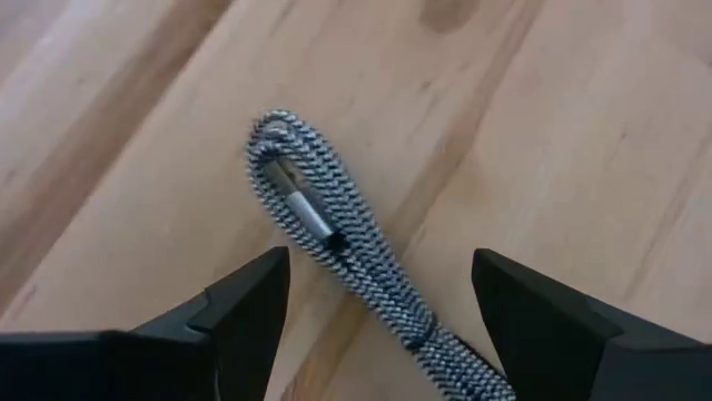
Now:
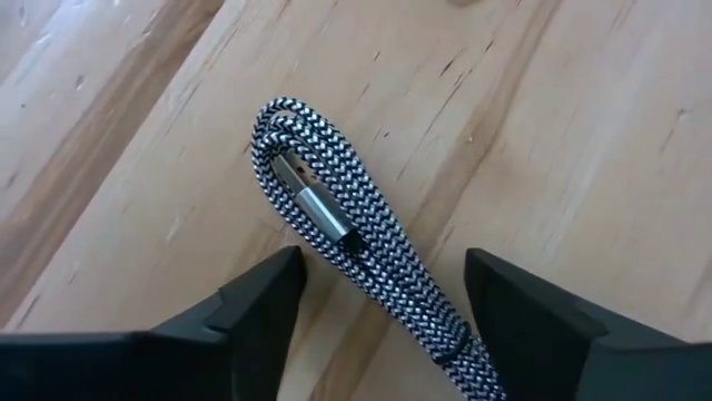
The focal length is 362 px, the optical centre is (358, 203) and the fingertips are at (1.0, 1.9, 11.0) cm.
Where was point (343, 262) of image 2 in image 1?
[327, 259]
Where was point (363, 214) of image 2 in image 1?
[346, 216]
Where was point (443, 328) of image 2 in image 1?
[414, 318]
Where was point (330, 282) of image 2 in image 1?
[315, 277]
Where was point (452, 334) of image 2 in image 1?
[421, 324]
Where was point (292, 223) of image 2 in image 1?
[281, 222]
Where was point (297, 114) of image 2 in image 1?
[290, 125]
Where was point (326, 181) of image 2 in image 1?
[314, 186]
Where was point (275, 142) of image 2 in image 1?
[270, 149]
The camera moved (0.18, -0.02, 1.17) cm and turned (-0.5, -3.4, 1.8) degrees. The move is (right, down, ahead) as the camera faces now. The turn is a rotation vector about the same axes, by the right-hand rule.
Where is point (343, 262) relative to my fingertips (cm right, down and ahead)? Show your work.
In image 1: (327, 259)
Lens distortion: small
With the camera's turn undone = (327, 259) rotated by (0.5, 3.4, -1.8) degrees = (350, 256)
Shift in x = 350 - 343 = 7 px, too small to triangulate
Estimated depth ~ 9.6 cm
Right of the camera = (x - centre x) * depth / focal length = (343 - 358) * 9.6 / 362 = -0.4 cm
Down from the camera = (y - centre y) * depth / focal length = (262 - 203) * 9.6 / 362 = 1.6 cm
From the fingertips = (right, down, depth) - fingertips = (-0.4, 1.6, 9.6) - (1.0, 1.9, 11.0) = (-1.4, -0.3, -1.4) cm
Would the fingertips close on that exact spot? yes
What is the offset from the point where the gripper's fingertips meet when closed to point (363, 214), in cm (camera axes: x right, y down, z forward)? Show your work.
In image 1: (346, 216)
Lens distortion: small
With the camera's turn undone = (346, 216) rotated by (0.5, 3.4, -1.8) degrees = (368, 213)
Shift in x = 368 - 363 = 5 px, too small to triangulate
Estimated depth ~ 9.1 cm
Right of the camera = (x - centre x) * depth / focal length = (363 - 358) * 9.1 / 362 = 0.1 cm
Down from the camera = (y - centre y) * depth / focal length = (214 - 203) * 9.1 / 362 = 0.3 cm
From the fingertips = (right, down, depth) - fingertips = (0.1, 0.3, 9.1) - (1.0, 1.9, 11.0) = (-0.9, -1.6, -1.9) cm
Would the fingertips close on that exact spot? no
